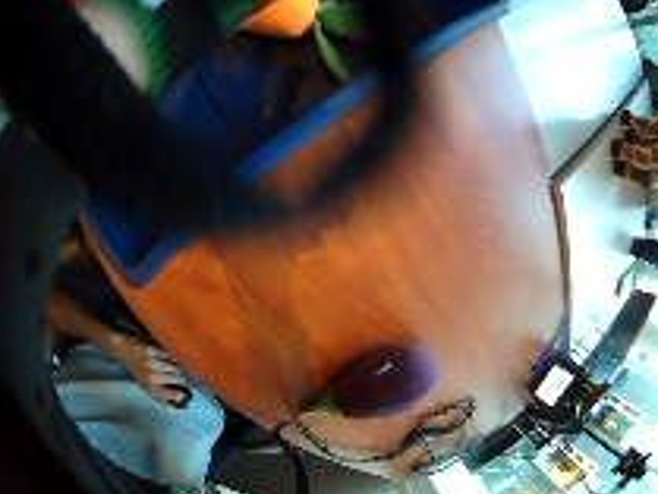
Input: Can you tell me whether pixel (543,297) or pixel (502,177) is closer to the camera?
Output: pixel (502,177)
Input: is pixel (445,338) nearer to camera compared to pixel (445,231)
Return a boolean.
Output: False
Input: What's the camera's distance to pixel (517,121), in centimeters? Leave out the unit.
Output: 23.7
Input: How far does the camera sit from pixel (492,29), in centimeters? Leave out the unit.
Output: 18.6
Input: How far is pixel (426,313) from where the picture was taken, in centimeters? Leave out the unit.
Output: 32.7
Input: Can you estimate how far pixel (445,338) is from pixel (502,177), in centimeters? Leave out the unit.
Output: 26.8
